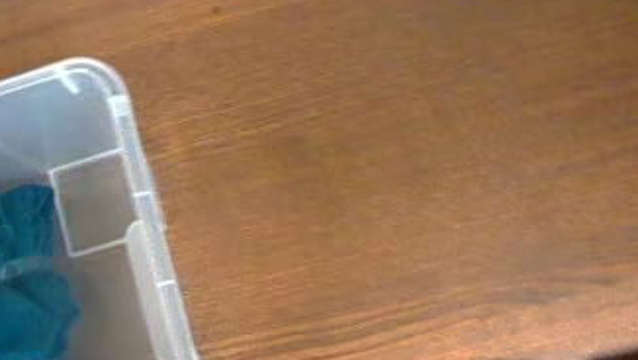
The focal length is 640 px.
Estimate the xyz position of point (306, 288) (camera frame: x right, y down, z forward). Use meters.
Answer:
(-0.010, 0.080, 0.466)

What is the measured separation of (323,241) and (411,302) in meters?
0.078

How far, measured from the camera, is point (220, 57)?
0.501 meters

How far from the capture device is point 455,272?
0.473m

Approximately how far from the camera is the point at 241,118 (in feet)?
1.611

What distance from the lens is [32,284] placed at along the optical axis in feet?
1.313

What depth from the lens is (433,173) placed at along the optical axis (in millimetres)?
488

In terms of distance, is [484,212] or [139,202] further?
[484,212]

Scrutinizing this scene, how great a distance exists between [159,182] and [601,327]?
0.341m

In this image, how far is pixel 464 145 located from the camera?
49.3cm

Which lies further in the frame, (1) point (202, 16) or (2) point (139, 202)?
(1) point (202, 16)

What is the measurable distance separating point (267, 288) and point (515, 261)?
183 millimetres

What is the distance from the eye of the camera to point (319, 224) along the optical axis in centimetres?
47.7

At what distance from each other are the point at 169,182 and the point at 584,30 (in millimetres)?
343

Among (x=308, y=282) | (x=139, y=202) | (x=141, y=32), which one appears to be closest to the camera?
(x=139, y=202)

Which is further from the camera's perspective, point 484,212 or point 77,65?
point 484,212

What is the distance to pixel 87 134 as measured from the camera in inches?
17.17

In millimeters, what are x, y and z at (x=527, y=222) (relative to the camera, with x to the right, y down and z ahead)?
(153, 31, 483)

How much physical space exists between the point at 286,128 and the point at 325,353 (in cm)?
17.1

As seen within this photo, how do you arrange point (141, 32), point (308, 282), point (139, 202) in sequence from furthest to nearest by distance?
1. point (141, 32)
2. point (308, 282)
3. point (139, 202)

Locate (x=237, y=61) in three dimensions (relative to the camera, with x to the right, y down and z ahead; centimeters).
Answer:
(-6.5, -9.3, 50.0)

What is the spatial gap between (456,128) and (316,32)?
0.133 meters

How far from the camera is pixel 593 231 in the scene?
1.585ft
